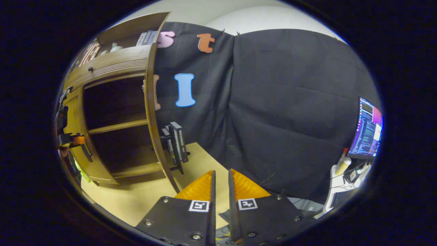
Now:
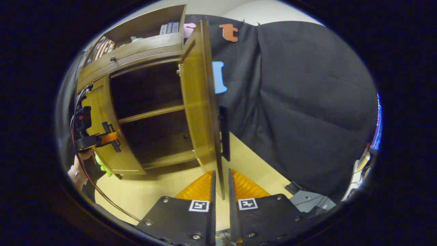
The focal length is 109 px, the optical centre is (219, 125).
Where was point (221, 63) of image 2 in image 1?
[191, 76]
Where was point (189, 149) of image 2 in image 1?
[155, 161]
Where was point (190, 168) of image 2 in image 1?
[158, 179]
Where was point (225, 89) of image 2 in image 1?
[193, 102]
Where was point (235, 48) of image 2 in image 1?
[208, 60]
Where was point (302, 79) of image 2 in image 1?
[272, 91]
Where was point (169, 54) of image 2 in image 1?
[137, 68]
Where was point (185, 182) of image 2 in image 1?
[155, 192]
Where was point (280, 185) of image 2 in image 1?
hidden
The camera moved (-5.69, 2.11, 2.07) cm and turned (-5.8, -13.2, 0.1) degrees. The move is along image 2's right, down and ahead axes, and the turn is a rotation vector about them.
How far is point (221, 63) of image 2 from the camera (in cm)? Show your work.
Match in image 1: (191, 76)
Lens distortion: too large to triangulate
Estimated depth ≈ 73.2 cm
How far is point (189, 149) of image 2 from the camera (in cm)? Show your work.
Match in image 1: (155, 161)
Lens distortion: too large to triangulate
Estimated depth ≈ 57.9 cm
